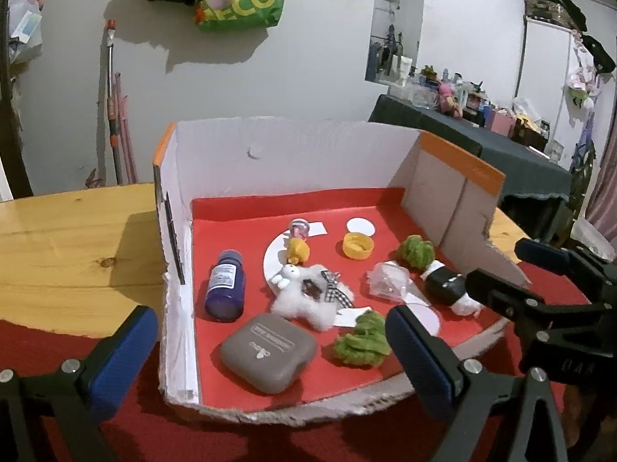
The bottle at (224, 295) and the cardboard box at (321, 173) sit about 17.4 cm from each other.
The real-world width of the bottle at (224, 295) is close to 2.4 cm.
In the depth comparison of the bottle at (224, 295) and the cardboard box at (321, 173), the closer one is the bottle.
